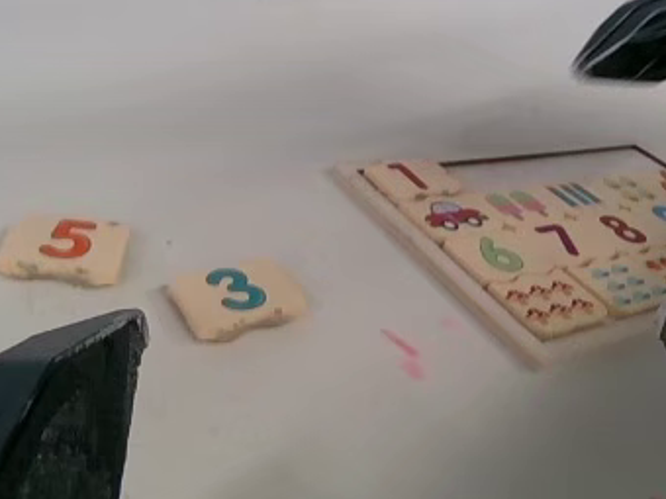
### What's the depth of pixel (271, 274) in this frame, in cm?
24.6 centimeters

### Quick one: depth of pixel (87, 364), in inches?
3.2 inches

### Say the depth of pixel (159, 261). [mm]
241 millimeters

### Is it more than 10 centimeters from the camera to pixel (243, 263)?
yes

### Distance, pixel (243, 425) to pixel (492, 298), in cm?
10.7 centimeters

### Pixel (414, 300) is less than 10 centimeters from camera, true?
no

